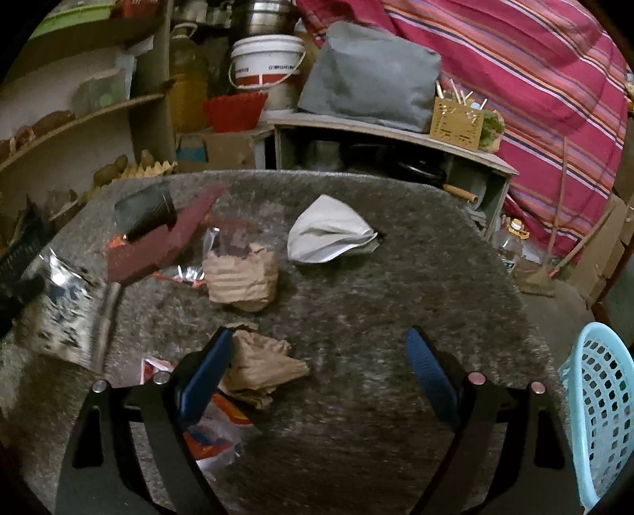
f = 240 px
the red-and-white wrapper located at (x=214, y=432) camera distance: 8.5 cm.
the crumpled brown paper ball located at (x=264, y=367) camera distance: 11.5 cm.
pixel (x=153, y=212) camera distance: 22.8 cm.
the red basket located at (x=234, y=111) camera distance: 63.5 cm.
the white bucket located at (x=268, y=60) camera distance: 66.5 cm.
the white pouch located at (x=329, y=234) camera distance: 21.5 cm.
